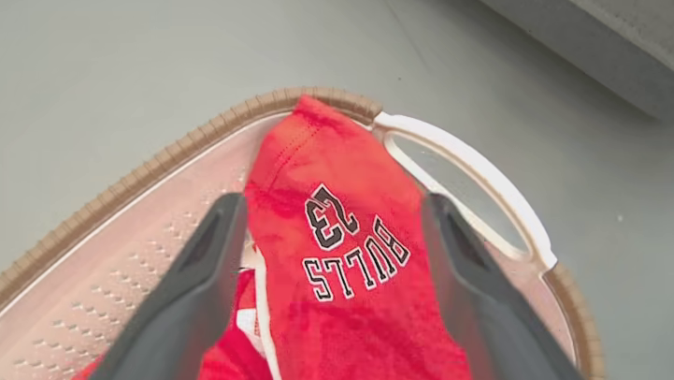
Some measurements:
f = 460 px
(1) Report the depth value at the point at (44, 285). In millimetres, please.
Solution: 235 millimeters.
(2) Ranking the point at (7, 165) and the lettered garment at (359, 339) by distance from the camera, which comes out farther?
Solution: The point at (7, 165).
(3) Does the point at (670, 241) or the point at (174, 27) sit farther from the camera?
Solution: The point at (174, 27).
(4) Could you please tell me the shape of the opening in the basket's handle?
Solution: An elongated oval
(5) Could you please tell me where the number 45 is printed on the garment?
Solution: The number is 23, not 45.
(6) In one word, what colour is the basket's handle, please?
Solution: White
